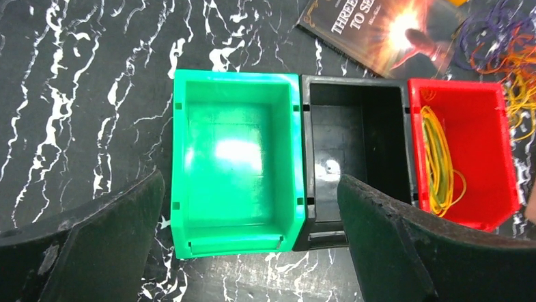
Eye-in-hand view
> I want to add a text label beside the book on its side facing the gripper. Should it go to the left or right of the book?
1) left
2) right
1
> When the gripper slides sideways to push the book, which side of the gripper trails, right or left, from the camera's view?
1) left
2) right
1
